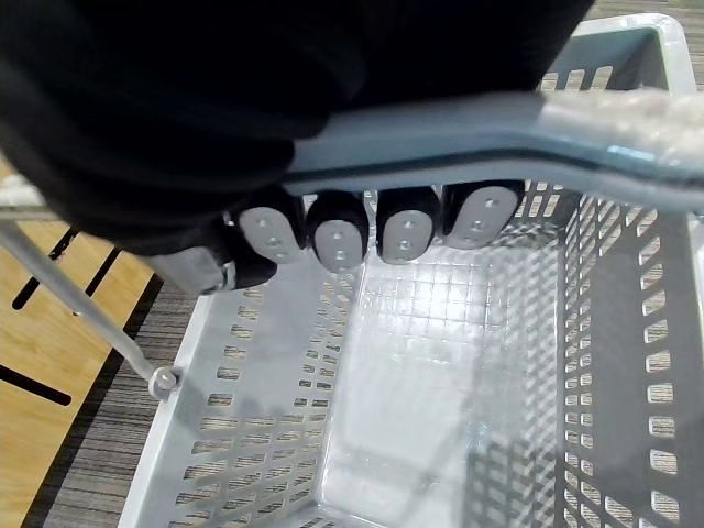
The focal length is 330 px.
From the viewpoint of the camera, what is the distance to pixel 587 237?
266mm

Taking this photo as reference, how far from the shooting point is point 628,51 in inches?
7.05

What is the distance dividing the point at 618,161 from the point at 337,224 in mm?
52

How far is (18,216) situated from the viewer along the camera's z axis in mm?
88

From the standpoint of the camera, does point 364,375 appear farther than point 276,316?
Yes

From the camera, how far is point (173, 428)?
0.601 feet

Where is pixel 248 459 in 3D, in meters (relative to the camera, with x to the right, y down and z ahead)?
(-0.069, 0.132, 0.241)

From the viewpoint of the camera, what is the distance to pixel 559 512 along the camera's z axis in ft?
0.840

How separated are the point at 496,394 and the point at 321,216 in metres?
0.302

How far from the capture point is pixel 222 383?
21.6 centimetres

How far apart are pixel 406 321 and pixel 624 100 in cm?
30.9

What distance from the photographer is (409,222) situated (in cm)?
7.9

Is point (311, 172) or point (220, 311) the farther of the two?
point (220, 311)

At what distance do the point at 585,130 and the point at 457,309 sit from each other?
30.3 cm

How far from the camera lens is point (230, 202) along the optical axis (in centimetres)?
6.5

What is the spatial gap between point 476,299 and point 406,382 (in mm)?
110

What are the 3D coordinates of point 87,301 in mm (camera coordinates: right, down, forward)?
(-131, 13, 169)

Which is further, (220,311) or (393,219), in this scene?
(220,311)

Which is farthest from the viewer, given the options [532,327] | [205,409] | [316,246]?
[532,327]

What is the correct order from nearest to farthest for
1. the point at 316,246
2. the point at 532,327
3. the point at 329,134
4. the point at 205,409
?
the point at 329,134
the point at 316,246
the point at 205,409
the point at 532,327

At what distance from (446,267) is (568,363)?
0.138 meters

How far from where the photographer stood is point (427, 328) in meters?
0.344

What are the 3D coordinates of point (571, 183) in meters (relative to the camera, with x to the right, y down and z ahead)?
(0.042, -0.017, 0.062)
